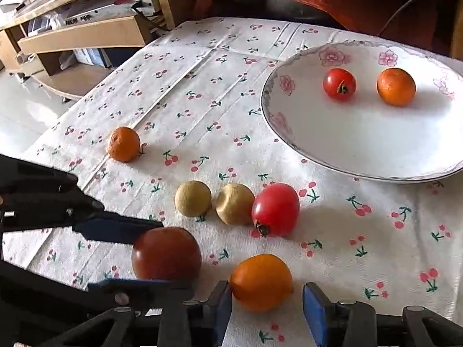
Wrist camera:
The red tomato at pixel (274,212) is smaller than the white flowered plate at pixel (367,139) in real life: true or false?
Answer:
true
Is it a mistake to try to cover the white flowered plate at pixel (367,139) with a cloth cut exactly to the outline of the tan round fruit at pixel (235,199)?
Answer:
yes
